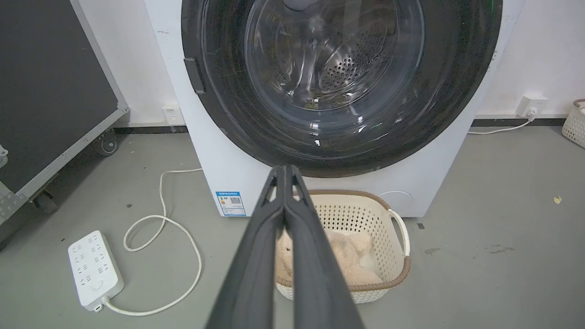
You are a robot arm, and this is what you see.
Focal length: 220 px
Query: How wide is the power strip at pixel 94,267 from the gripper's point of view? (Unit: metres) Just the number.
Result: 0.108
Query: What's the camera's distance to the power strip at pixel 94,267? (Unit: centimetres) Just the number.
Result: 58.5
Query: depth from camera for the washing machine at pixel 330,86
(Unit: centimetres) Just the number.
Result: 46.0
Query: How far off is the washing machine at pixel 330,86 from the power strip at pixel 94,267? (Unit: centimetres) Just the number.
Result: 76.9
